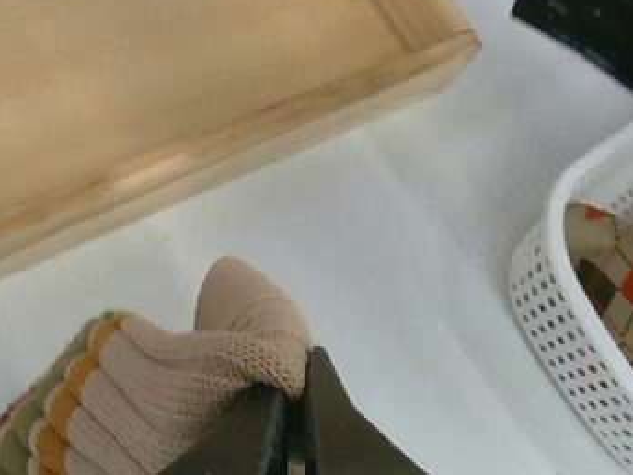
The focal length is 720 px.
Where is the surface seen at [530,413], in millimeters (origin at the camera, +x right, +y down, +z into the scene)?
(139, 114, 467)

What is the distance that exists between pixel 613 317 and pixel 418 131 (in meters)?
0.19

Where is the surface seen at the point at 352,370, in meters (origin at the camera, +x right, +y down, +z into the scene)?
(0.022, 0.081, 0.436)

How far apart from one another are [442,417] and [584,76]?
0.34 m

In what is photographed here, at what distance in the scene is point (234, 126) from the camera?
0.42 meters

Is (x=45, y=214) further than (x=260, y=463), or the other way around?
(x=45, y=214)

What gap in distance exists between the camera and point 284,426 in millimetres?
101

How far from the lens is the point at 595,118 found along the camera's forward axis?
603 millimetres

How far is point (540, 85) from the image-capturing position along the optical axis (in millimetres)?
597

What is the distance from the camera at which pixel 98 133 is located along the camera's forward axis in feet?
1.43

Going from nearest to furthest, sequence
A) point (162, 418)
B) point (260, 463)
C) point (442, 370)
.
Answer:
point (260, 463)
point (162, 418)
point (442, 370)

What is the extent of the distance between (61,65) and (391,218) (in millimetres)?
232

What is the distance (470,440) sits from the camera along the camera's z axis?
1.457 feet

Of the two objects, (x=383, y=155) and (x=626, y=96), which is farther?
(x=626, y=96)

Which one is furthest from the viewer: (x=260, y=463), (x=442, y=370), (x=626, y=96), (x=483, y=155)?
(x=626, y=96)

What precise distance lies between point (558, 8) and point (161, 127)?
0.27m

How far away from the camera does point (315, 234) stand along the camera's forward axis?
1.529 ft

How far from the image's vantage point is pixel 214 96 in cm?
47.6

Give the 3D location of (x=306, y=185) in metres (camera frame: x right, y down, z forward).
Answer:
(-0.007, -0.034, 0.479)

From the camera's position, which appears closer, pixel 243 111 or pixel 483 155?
pixel 243 111

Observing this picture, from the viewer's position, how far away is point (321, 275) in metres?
0.46

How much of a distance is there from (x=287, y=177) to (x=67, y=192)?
0.511 feet

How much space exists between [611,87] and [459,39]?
19.6 cm
